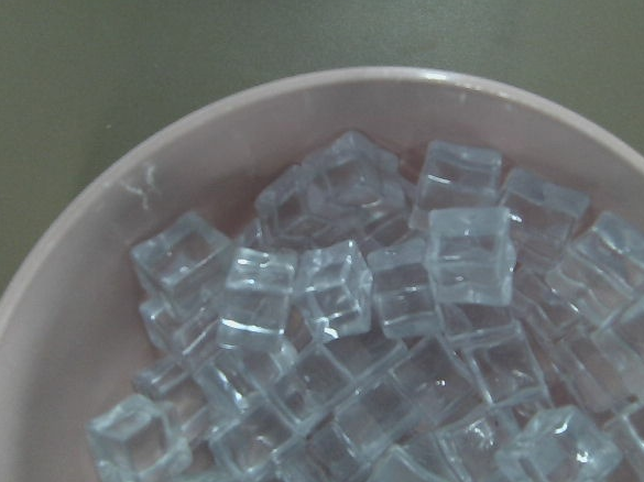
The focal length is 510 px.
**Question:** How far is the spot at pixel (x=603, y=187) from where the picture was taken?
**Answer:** 13.6 cm.

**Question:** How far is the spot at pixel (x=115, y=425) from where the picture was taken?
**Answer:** 15.7 cm.

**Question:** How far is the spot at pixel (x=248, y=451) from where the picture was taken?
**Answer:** 16.4 cm.

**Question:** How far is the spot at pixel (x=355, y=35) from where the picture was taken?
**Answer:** 22.7 cm.

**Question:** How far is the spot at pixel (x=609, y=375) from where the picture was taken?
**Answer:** 15.0 cm.

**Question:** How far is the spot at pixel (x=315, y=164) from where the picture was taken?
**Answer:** 15.4 cm.

